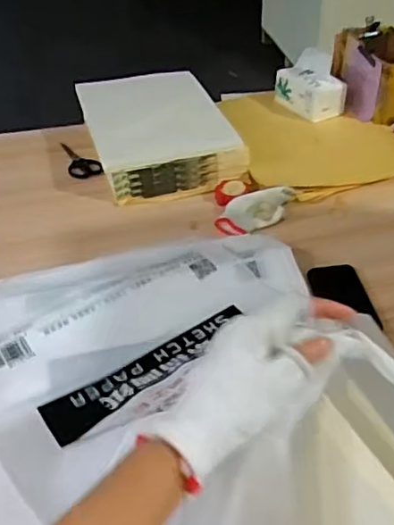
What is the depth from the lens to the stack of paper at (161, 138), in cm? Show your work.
Edge pixels: (95, 150), (237, 132)
True span across the view ≈ 29.1 cm
Span in the image = √((237 − 95)² + (150 − 132)²) = 143 px
Focal length ≈ 580 px
Depth = focal length × true span / span in the image = 580 × 29.1 / 143 = 118.0 cm
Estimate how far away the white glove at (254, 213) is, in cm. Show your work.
Edge pixels: (214, 224), (294, 198)
True span across the view ≈ 15.0 cm
Span in the image = √((294 − 214)² + (224 − 198)²) = 84 px
Depth = focal length × true span / span in the image = 580 × 15.0 / 84 = 103.6 cm
